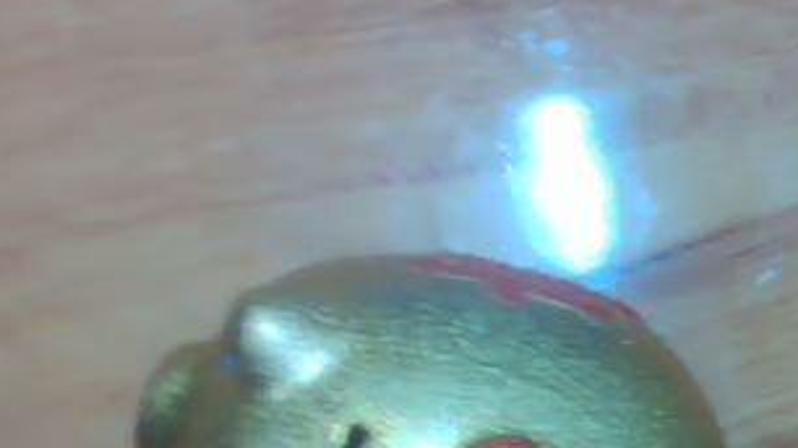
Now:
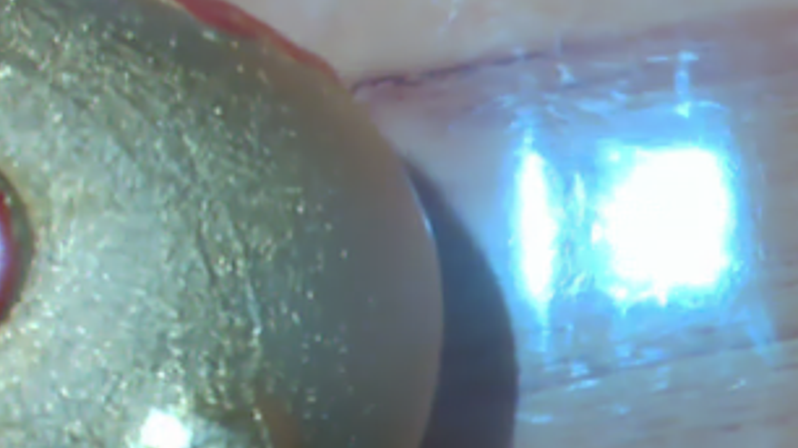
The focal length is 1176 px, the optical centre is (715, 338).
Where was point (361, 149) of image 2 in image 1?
[671, 365]
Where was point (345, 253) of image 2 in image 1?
[688, 438]
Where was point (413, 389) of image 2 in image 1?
out of view
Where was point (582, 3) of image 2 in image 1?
[735, 198]
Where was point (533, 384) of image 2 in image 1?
out of view
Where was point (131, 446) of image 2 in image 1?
out of view
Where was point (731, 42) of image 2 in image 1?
out of view
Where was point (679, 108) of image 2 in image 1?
out of view
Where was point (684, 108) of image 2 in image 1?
out of view
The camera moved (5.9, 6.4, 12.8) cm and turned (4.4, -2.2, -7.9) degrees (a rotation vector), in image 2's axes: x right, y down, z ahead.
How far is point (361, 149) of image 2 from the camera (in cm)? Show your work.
Same point in image 1: (671, 365)
Lens distortion: small
Without the rotation = (671, 365) rotated by (-4.4, 2.2, 7.9) degrees = (706, 452)
Shift in x = 706 − 361 = 345 px
Pixels from centre = 706 − 715 = -9 px
Depth = (focal length × move right − pixels from centre × move ahead) / shift = (1176 × 5.9 − (-9) × 12.8) / 345 = (6938.4 − (-115.2)) / 345 = 7053.6 / 345 = 20.4 cm
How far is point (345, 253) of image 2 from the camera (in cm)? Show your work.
Same point in image 1: (688, 438)
Lens distortion: small
Without the rotation = (688, 438) rotated by (-4.4, 2.2, 7.9) degrees = (713, 528)
Shift in x = 713 − 345 = 368 px
Pixels from centre = 713 − 715 = -2 px
Depth = (focal length × move right − pixels from centre × move ahead) / shift = (1176 × 5.9 − (-2) × 12.8) / 368 = (6938.4 − (-25.6)) / 368 = 6964 / 368 = 18.9 cm
